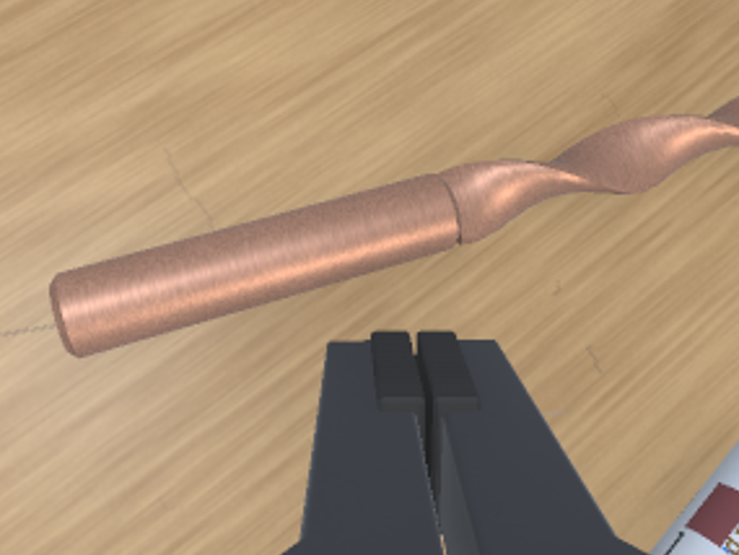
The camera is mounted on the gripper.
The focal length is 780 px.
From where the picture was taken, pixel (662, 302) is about 12.4 centimeters away.
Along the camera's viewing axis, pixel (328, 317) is 11.2 centimeters out.
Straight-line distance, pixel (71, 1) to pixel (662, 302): 10.0 centimeters.
